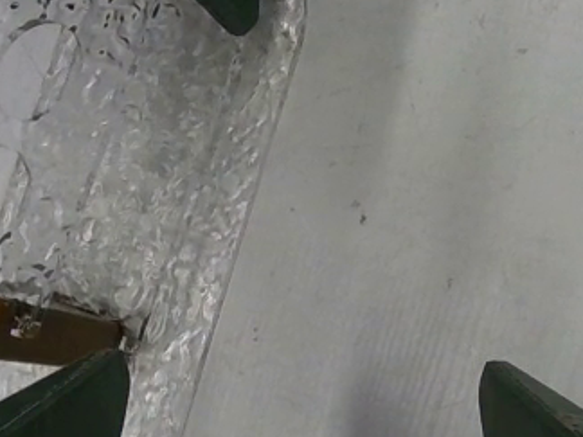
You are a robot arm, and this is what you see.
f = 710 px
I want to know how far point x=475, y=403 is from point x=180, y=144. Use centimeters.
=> Estimated: 15.6 centimetres.
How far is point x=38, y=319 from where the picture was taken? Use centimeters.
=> Roughly 21.6 centimetres.
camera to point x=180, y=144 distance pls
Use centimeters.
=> Close to 29.8 centimetres.
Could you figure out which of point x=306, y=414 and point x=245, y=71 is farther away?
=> Point x=245, y=71, I'd say.
